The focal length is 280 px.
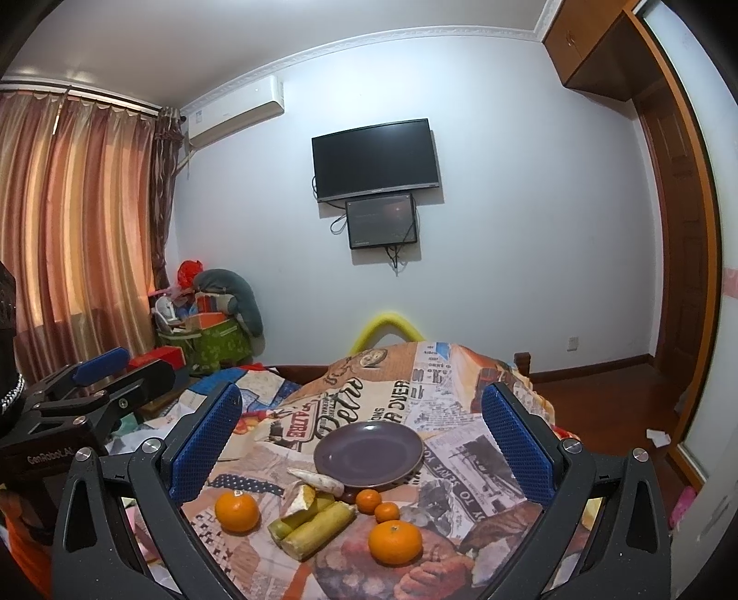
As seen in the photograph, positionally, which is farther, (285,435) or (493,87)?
(493,87)

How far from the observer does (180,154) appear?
1862 mm

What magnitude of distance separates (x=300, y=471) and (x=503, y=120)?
1965 mm

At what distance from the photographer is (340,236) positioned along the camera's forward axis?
171.9cm

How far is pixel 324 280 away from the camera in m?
1.794

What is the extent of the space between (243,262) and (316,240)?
0.583 metres

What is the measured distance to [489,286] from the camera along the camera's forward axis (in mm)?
1581

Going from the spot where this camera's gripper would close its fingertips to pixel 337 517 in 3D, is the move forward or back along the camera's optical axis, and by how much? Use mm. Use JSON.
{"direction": "forward", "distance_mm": 171}

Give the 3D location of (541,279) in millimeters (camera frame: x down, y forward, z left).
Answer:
(-167, 1493, -1111)

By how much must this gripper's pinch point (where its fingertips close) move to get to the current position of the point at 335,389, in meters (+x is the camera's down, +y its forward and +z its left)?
(0.204, 0.676, 0.073)

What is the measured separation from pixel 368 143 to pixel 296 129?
55.5 centimetres

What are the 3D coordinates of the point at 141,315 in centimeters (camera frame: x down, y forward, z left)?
(5.9, 152.4, 149.0)

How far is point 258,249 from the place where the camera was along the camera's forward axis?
1.855 m

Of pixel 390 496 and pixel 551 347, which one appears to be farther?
pixel 551 347

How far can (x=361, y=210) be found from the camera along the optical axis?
5.193ft

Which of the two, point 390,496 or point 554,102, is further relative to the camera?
point 554,102

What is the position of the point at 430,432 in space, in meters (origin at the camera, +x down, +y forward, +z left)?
(0.250, 0.519, -0.139)

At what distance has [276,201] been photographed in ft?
5.791

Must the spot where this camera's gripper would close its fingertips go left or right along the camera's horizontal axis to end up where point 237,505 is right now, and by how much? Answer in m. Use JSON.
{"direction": "left", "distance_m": 0.168}

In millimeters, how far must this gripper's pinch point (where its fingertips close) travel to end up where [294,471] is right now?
298

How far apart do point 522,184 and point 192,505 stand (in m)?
1.963

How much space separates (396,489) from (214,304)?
5.783 feet

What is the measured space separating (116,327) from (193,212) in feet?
3.582

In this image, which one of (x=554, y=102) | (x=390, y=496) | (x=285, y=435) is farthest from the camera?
(x=554, y=102)

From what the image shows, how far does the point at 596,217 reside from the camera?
1309 mm

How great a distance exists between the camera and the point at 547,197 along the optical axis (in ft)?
4.529

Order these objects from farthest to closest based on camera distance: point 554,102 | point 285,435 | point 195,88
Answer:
point 195,88 > point 554,102 > point 285,435
